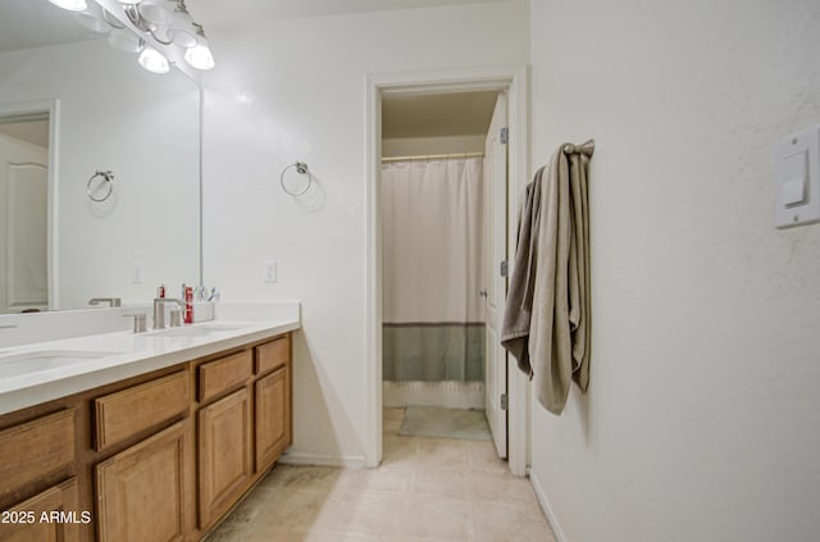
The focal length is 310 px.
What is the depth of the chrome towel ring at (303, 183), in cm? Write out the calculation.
Opposite edges: (296, 161), (296, 197)
Physical span ≈ 21.0 cm
Span in pixels = 197 - 161 = 36 px
Depth = focal length * physical span / span in pixels = 310 * 21.0 / 36 = 180.8 cm
